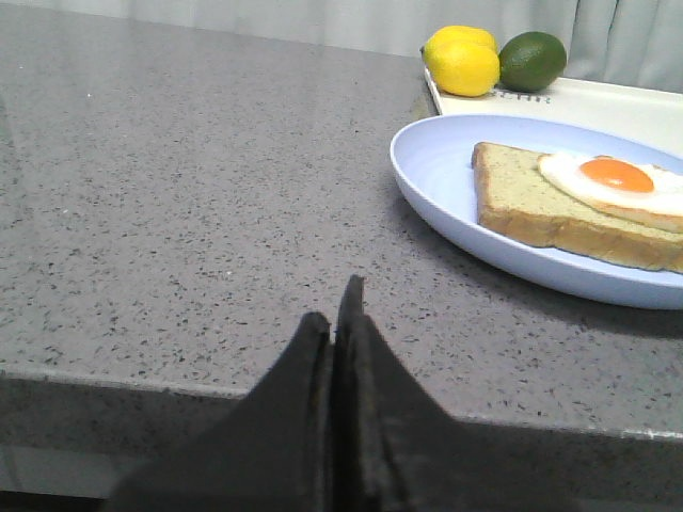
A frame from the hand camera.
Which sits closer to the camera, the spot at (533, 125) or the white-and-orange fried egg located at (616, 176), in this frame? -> white-and-orange fried egg located at (616, 176)
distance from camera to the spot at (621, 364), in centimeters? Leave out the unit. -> 21.8
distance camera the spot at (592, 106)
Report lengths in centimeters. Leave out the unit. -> 59.8
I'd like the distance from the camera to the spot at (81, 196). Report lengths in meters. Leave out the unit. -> 0.286
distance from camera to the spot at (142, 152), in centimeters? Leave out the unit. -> 34.8
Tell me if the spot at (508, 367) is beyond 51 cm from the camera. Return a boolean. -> false
